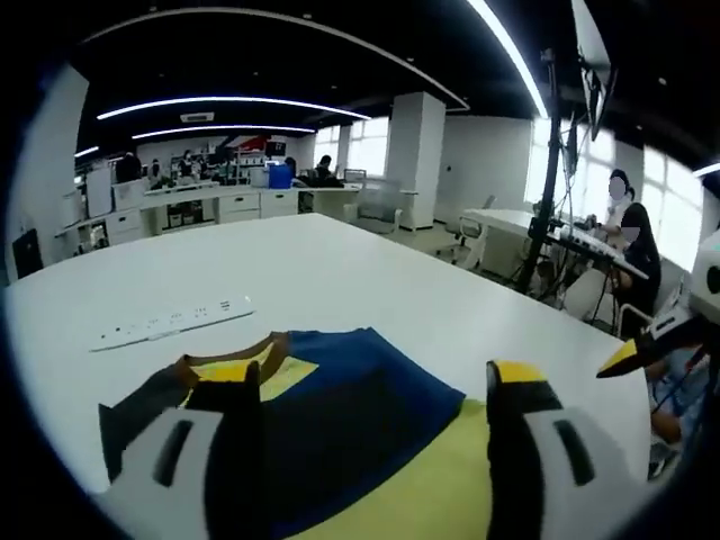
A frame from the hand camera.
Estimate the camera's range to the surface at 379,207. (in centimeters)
262.1
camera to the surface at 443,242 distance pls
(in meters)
3.611
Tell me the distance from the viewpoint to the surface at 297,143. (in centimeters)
578.3
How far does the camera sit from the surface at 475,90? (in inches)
114.7
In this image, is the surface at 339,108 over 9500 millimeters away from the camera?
no
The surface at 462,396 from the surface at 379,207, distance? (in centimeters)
255.5
